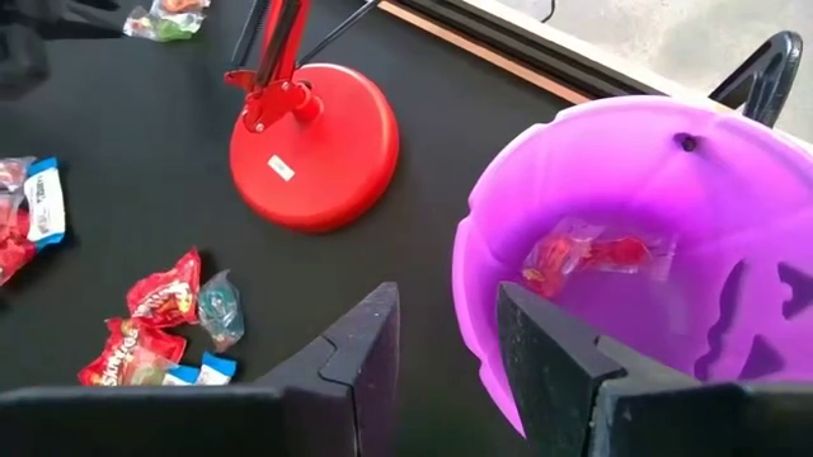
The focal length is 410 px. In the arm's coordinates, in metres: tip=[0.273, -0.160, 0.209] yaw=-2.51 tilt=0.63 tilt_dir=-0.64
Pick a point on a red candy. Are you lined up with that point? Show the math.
Red candy: at (161, 297)
Going straight down, the gripper lands at: (476, 312)
Offset right in the picture ~ -0.268 m
Offset up in the picture ~ 0.018 m
Picture right, in the arm's axes = (cos(yaw), sin(yaw)) = (cos(-2.51), sin(-2.51)) = (-0.807, -0.590)
Picture up, in the arm's axes = (-sin(yaw), cos(yaw)) = (0.590, -0.807)
Move = offset right * picture right + offset up * picture up = -0.268 * (-0.807, -0.590) + 0.018 * (0.590, -0.807) = (0.227, 0.144) m
Goal = tip + move = (0.273, -0.160) + (0.227, 0.144) = (0.500, -0.016) m
Length of the move = sqrt(0.227**2 + 0.144**2) = 0.269 m
Lined up (within 0.02 m)? 0.269 >= 0.02, so no
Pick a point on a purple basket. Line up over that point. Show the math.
Purple basket: at (600, 166)
Going straight down, the gripper lands at: (476, 312)
Offset right in the picture ~ 0.074 m
Offset up in the picture ~ 0.089 m
Picture right, in the arm's axes = (cos(yaw), sin(yaw)) = (cos(-2.51), sin(-2.51)) = (-0.807, -0.590)
Picture up, in the arm's axes = (-sin(yaw), cos(yaw)) = (0.590, -0.807)
Move = offset right * picture right + offset up * picture up = 0.074 * (-0.807, -0.590) + 0.089 * (0.590, -0.807) = (-0.007, -0.115) m
Goal = tip + move = (0.273, -0.160) + (-0.007, -0.115) = (0.266, -0.275) m
Length of the move = sqrt((-0.007)**2 + (-0.115)**2) = 0.115 m
Lined up before the move (within 0.02 m)? 0.115 >= 0.02, so no
